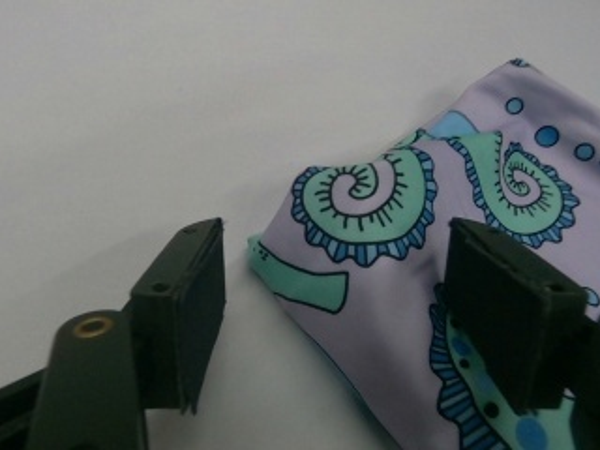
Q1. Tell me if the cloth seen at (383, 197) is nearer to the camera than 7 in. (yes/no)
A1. yes

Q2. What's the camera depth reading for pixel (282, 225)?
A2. Maybe 4.0 in.

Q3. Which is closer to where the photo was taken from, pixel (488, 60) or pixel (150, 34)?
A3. Pixel (150, 34) is closest.

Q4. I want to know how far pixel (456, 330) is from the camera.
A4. 3.3 in.

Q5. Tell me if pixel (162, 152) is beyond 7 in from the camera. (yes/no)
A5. no

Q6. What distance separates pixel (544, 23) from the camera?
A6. Roughly 9.2 in from the viewpoint.

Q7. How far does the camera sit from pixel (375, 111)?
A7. It's about 6.5 in away.

